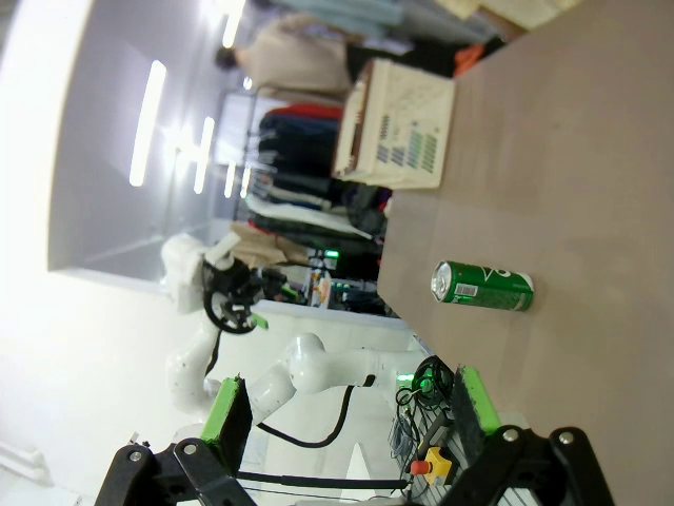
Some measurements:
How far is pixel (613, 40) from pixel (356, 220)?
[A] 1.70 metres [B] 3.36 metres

A

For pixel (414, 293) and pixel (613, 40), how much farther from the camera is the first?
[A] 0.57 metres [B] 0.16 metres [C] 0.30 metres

A

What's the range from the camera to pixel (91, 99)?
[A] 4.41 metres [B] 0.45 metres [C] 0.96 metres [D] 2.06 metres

D

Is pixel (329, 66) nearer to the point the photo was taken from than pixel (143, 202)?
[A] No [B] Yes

B

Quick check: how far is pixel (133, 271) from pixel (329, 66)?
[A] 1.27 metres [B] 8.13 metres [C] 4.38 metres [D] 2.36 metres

D

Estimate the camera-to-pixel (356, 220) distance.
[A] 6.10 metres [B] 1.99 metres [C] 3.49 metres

B

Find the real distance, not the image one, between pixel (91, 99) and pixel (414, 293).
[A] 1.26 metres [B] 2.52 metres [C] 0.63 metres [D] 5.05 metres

B

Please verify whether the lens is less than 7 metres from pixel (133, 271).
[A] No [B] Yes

B

